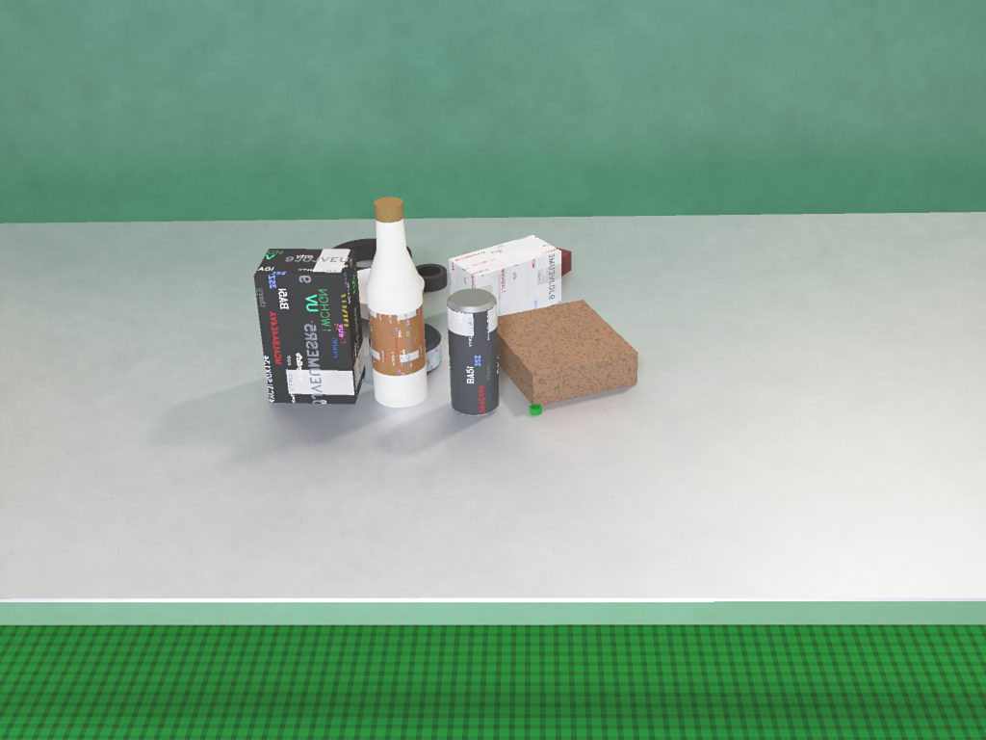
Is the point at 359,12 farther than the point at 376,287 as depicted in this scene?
Yes

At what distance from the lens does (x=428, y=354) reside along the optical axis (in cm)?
149.7

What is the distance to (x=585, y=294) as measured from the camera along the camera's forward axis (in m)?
1.687

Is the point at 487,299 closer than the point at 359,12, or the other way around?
the point at 487,299

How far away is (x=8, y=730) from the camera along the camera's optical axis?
2173 mm

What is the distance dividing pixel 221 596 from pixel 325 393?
0.340 metres

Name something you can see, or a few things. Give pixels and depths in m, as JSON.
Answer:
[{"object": "bottle", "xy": [396, 313], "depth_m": 1.391}]

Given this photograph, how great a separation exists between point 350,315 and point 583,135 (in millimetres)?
735

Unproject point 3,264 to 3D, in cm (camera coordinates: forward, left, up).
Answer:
(181.3, 68.0, 14.6)

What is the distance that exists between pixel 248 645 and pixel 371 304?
1144 mm

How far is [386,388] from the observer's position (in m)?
1.439

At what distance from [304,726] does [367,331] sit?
33.89 inches

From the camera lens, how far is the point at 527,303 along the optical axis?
1.635 metres

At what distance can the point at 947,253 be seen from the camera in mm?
1770

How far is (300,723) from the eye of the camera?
2172 millimetres

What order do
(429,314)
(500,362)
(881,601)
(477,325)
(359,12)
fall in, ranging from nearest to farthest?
1. (881,601)
2. (477,325)
3. (500,362)
4. (429,314)
5. (359,12)

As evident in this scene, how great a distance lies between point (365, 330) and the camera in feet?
5.293

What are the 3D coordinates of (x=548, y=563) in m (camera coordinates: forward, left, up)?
(1.197, -0.051, -0.177)
